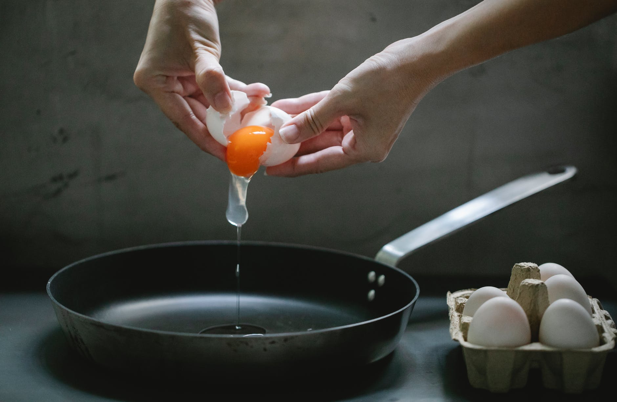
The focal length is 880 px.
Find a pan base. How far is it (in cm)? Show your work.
Pixel: (225, 312)
Endpoints: (89, 312), (373, 317)
Span in the image = sqrt((373 - 89)^2 + (317 - 312)^2) = 284 px
Actual span: about 21.4 cm
Depth = focal length * actual span / span in the image = 880 * 21.4 / 284 = 66.3 cm
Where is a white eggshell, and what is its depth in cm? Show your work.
Pixel: (252, 118)
Endpoints: (208, 108), (298, 149)
Span in the image = sqrt((298 - 208)^2 + (149 - 108)^2) = 99 px
Actual span: about 7.2 cm
Depth = focal length * actual span / span in the image = 880 * 7.2 / 99 = 64.0 cm
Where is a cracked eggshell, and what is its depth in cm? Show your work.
Pixel: (276, 142)
Endpoints: (261, 106), (283, 162)
Span in the image = sqrt((283 - 261)^2 + (162 - 106)^2) = 60 px
Actual span: about 4.3 cm
Depth = focal length * actual span / span in the image = 880 * 4.3 / 60 = 63.1 cm
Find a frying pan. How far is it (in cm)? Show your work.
Pixel: (272, 299)
Endpoints: (65, 333), (572, 173)
Span in the image = sqrt((572 - 65)^2 + (333 - 173)^2) = 532 px
Actual span: about 39.4 cm
Depth = focal length * actual span / span in the image = 880 * 39.4 / 532 = 65.2 cm
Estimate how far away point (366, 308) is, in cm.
66.2
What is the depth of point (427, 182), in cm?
74.8
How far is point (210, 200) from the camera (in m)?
0.76
